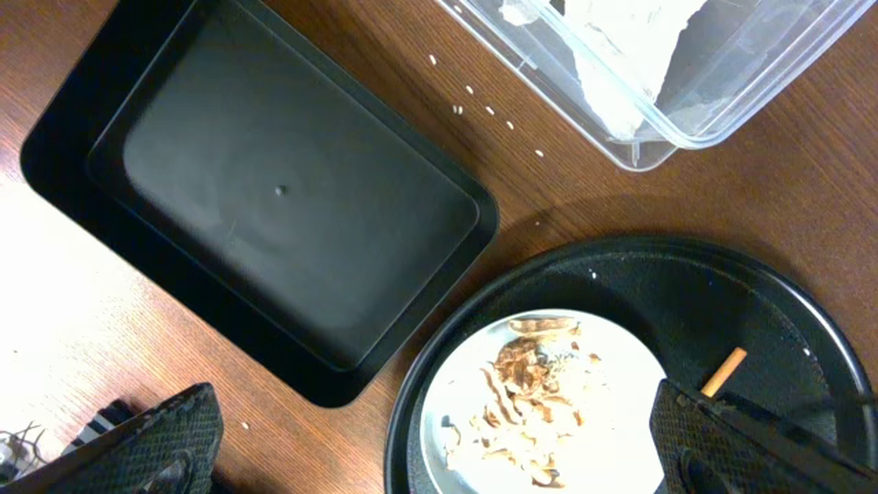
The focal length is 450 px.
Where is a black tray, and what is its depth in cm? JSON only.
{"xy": [214, 150], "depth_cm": 32.1}
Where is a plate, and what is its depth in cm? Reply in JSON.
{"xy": [618, 419], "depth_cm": 33.7}
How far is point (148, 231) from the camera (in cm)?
32.9
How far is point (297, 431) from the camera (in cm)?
35.1
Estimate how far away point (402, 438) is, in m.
0.34
